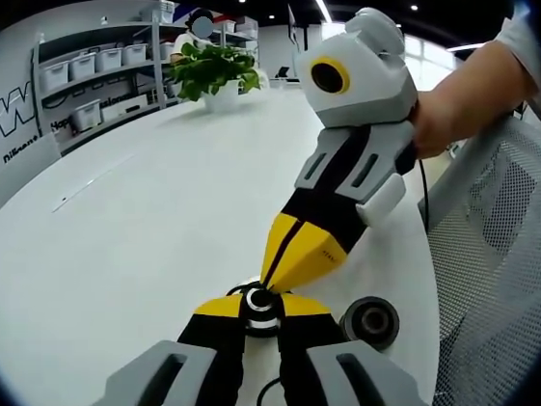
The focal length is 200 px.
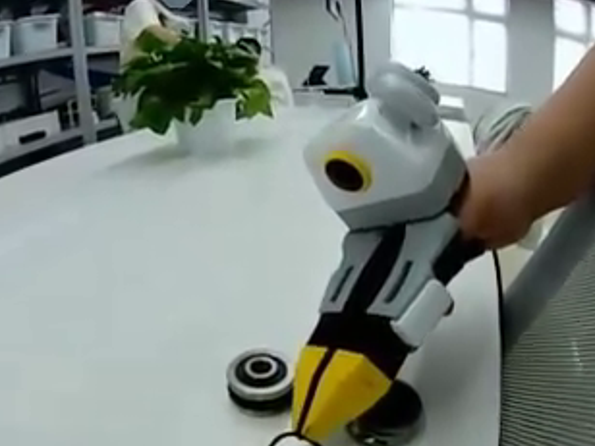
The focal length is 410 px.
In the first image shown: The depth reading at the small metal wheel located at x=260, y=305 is 12 centimetres.
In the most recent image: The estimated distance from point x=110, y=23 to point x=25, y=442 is 285 centimetres.
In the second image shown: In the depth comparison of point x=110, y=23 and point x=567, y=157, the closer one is point x=567, y=157.
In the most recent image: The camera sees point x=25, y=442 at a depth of 18 centimetres.
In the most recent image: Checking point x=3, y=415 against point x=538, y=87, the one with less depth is point x=3, y=415.
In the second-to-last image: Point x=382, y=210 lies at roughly 10 centimetres from the camera.
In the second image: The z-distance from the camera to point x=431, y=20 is 463 centimetres.
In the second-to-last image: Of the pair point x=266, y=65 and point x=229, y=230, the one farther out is point x=266, y=65.
